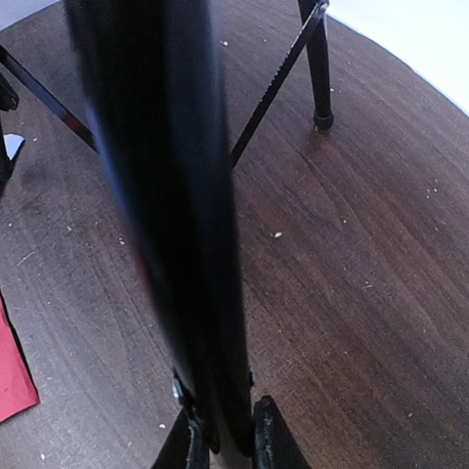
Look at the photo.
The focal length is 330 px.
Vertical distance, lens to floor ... 0.213 metres
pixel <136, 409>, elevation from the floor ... 0.000 metres
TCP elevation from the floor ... 0.106 metres
